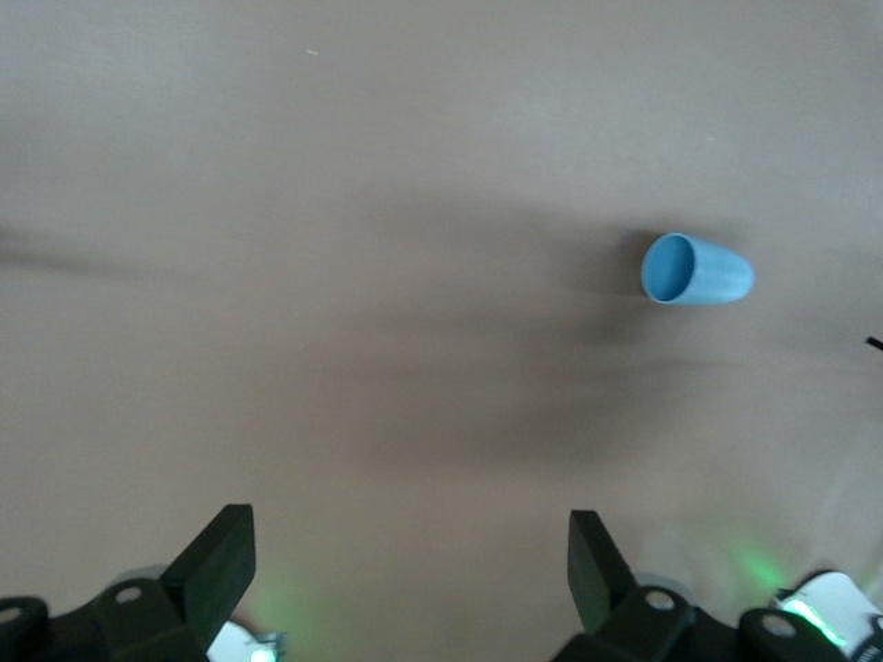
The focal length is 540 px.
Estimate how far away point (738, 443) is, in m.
0.773
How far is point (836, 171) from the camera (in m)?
0.650
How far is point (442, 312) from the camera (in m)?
0.577
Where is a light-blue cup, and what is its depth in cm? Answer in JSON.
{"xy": [687, 269], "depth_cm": 59.5}
